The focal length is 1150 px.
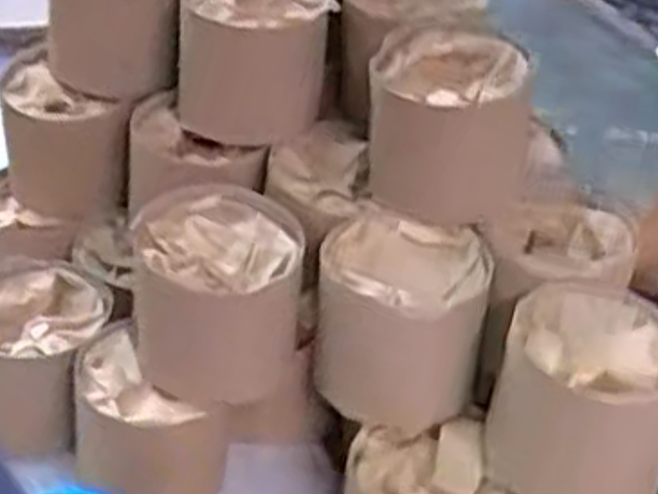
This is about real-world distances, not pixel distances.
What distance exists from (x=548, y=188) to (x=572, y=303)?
0.290 ft

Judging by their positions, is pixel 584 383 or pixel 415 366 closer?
pixel 584 383

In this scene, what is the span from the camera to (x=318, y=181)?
2.303 ft

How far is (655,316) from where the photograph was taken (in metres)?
0.611

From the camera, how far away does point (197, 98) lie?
0.717 metres

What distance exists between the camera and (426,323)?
24.04 inches

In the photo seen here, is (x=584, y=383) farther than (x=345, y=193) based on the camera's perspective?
No

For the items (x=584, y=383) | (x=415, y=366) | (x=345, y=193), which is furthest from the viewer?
(x=345, y=193)

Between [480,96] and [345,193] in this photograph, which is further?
[345,193]

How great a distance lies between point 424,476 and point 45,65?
37.3 centimetres

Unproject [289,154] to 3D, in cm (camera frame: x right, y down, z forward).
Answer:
(-2.4, -5.7, 71.1)

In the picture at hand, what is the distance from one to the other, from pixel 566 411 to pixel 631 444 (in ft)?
0.123

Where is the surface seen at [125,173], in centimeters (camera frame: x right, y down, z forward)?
(-12.9, -4.6, 72.5)

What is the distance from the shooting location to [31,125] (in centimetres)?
73.7

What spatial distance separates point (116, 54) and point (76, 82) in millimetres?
35

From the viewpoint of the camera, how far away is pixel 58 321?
69.0 cm

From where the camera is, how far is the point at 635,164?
1.127 meters

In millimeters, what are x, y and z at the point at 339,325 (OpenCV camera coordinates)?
(6, 42, 626)

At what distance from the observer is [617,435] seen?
558 mm

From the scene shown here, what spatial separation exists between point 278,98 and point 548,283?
208 mm

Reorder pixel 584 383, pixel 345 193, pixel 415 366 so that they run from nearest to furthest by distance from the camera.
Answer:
1. pixel 584 383
2. pixel 415 366
3. pixel 345 193

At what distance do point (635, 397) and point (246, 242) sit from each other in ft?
0.725

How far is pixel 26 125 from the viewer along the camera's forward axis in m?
0.740
